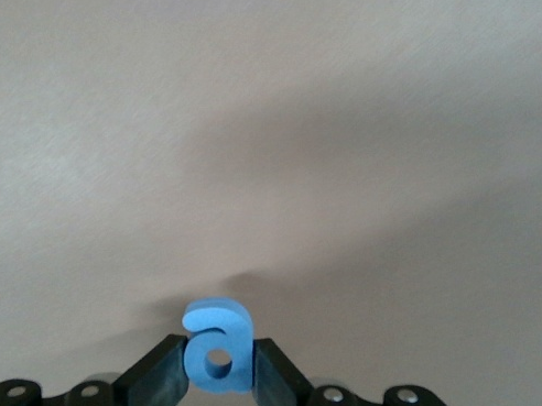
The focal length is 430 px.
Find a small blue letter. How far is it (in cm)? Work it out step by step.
Location: (219, 322)
Edge pixels: (217, 297), (217, 393)
Size in the image = 393 - 297 = 96 px
True size: about 3.3 cm
Distance from the camera = focal length * true size / size in the image = 430 * 3.3 / 96 = 14.8 cm
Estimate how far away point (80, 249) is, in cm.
17.7
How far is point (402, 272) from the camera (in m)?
0.18
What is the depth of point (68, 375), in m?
0.19
